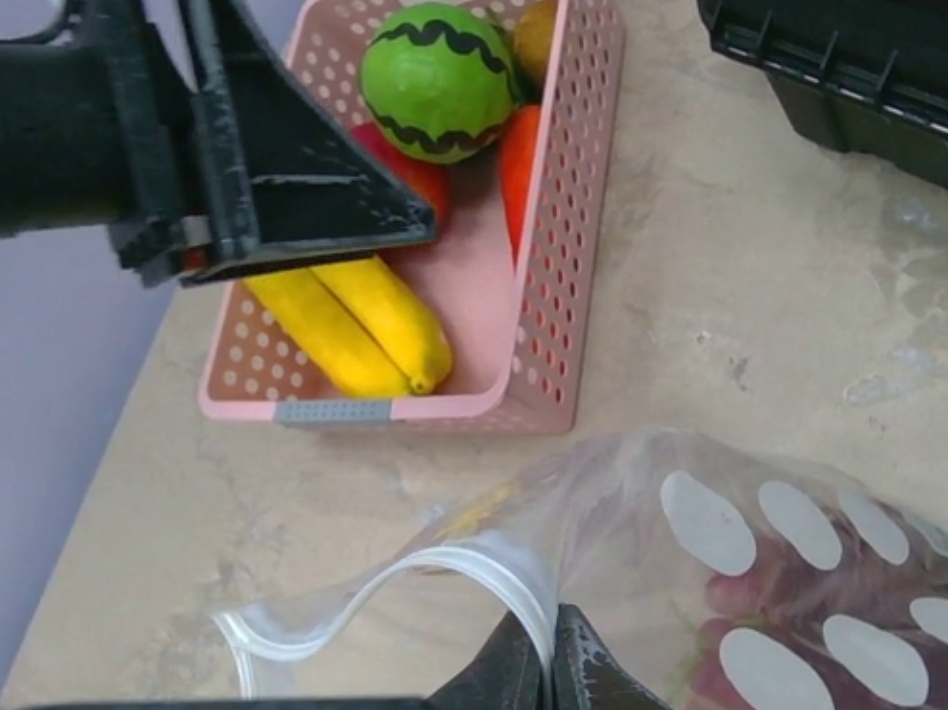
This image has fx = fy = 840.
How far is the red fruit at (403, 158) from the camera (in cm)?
48.8
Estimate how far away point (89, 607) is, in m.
0.60
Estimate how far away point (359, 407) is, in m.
0.41
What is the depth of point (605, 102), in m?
0.48
